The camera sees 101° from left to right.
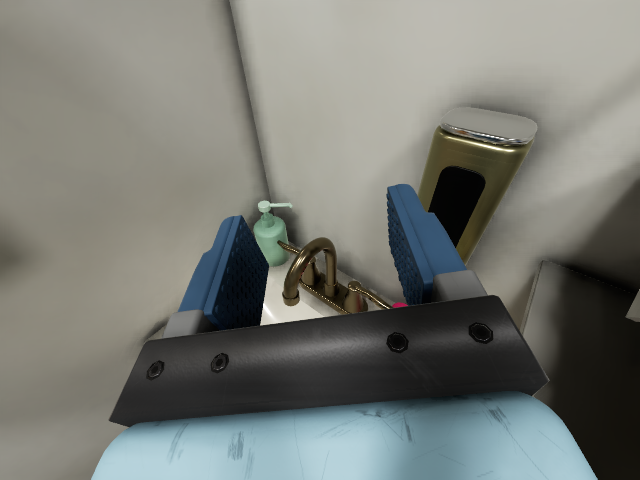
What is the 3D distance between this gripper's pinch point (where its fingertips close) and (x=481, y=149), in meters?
0.17

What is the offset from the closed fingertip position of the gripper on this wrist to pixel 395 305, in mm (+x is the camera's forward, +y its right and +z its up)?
(310, 127, -115)

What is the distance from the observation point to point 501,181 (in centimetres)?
22.8

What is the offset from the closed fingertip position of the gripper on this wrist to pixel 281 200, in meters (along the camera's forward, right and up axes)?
(0.447, -0.085, 0.082)

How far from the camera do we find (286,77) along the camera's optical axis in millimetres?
379

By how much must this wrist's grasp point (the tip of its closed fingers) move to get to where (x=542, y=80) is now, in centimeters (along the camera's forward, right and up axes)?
(8.6, 18.4, 12.8)

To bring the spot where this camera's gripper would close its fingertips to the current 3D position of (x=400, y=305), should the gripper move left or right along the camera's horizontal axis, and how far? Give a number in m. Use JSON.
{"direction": "right", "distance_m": 0.135}

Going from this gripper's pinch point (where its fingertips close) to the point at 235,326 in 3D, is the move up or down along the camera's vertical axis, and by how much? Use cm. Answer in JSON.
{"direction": "down", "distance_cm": 3.7}

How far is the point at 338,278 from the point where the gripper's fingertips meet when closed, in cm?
45.4

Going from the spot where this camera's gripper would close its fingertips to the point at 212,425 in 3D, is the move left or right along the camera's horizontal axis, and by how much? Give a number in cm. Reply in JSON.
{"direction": "left", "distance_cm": 2.3}

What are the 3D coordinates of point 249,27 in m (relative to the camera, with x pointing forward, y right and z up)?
(0.370, -0.099, 0.300)

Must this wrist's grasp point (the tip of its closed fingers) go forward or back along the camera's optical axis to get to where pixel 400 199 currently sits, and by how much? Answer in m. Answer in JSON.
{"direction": "back", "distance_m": 0.026}

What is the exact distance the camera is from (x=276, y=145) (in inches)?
18.94

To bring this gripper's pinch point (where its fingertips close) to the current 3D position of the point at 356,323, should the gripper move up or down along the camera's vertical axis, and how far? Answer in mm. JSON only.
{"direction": "down", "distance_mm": 25}

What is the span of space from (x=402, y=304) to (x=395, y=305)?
1.2cm

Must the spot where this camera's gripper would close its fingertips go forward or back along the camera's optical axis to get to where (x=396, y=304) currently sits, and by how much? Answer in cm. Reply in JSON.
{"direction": "forward", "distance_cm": 31.1}

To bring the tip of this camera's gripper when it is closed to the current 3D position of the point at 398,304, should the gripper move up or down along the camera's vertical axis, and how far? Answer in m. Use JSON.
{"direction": "down", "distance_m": 0.113}

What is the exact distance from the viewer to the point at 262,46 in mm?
375
